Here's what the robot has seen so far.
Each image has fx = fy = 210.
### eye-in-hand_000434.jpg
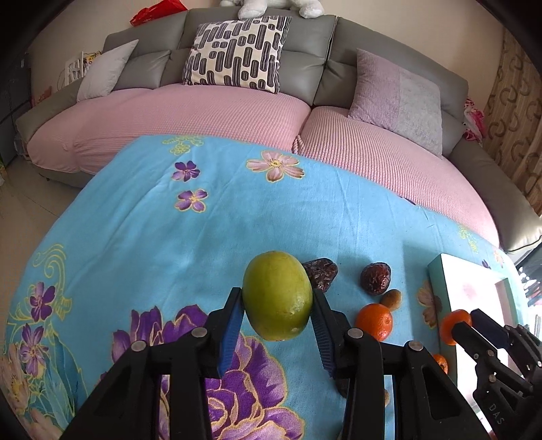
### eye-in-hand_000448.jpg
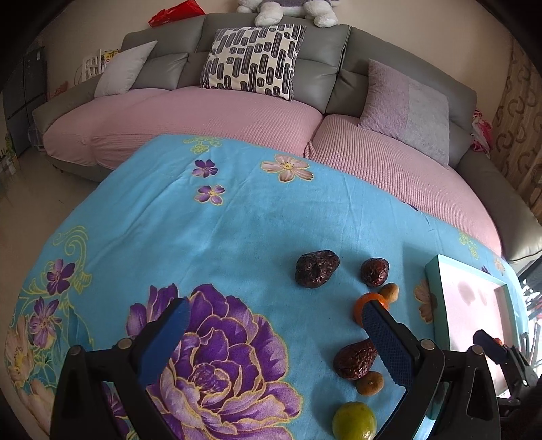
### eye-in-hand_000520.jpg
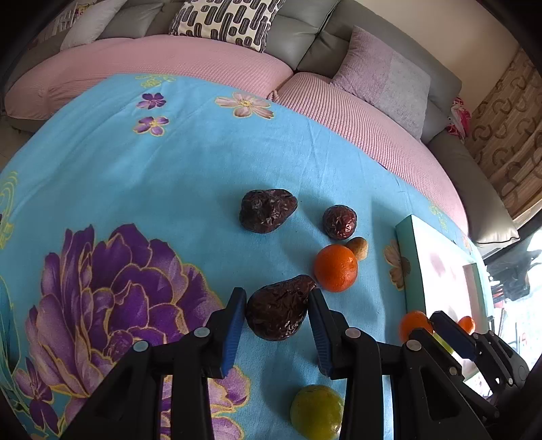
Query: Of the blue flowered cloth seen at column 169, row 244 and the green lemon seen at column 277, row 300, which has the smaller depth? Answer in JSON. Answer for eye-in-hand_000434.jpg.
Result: {"estimate": "green lemon"}
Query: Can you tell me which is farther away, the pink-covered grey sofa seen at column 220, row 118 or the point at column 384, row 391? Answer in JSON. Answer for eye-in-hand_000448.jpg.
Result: {"estimate": "pink-covered grey sofa seen at column 220, row 118"}
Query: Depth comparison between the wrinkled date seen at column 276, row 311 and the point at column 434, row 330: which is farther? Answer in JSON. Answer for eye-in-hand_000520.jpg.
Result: {"estimate": "point at column 434, row 330"}
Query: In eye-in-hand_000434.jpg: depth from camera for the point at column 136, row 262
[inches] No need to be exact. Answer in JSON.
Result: {"estimate_in": 7}
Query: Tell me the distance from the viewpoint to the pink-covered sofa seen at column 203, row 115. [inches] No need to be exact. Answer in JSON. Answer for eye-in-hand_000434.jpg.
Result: {"estimate_in": 16}
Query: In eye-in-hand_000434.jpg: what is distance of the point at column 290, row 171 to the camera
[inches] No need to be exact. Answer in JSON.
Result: {"estimate_in": 12}
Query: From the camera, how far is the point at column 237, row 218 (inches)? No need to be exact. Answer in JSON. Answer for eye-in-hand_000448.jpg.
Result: {"estimate_in": 10}
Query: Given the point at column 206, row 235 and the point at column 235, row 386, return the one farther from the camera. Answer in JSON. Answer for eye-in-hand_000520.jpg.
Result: {"estimate": "point at column 206, row 235"}
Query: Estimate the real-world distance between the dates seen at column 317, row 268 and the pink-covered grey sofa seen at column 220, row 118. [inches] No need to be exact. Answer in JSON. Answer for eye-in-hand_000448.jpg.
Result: {"estimate_in": 18}
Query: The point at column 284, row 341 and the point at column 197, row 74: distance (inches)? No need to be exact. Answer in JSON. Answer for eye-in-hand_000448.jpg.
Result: {"estimate_in": 44}
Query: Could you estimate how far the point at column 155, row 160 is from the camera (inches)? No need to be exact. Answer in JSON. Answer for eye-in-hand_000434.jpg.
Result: {"estimate_in": 10}
